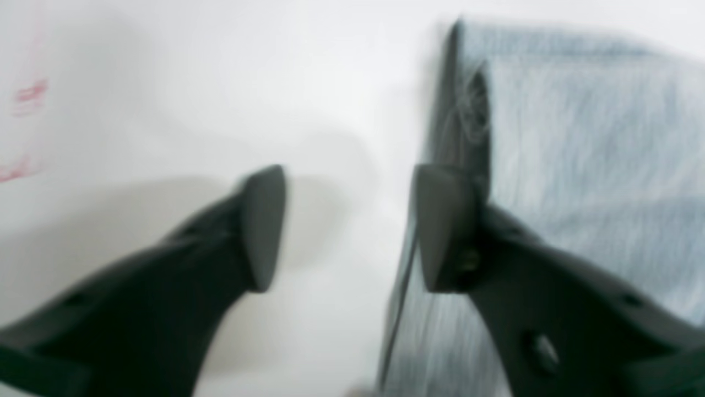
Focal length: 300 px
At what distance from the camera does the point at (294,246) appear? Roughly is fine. Depth: 0.15 m.
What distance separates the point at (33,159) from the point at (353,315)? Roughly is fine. Around 0.18 m.
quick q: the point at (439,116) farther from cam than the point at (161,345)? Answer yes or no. Yes.
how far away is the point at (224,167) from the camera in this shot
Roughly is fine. 0.15 m or so.
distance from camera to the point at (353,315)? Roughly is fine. Roughly 0.15 m from the viewpoint.
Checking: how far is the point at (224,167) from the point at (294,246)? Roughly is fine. Looks like 0.05 m.
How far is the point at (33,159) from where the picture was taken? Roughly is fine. Depth: 0.15 m.
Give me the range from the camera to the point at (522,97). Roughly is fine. The point at (522,97) sits about 0.14 m away.
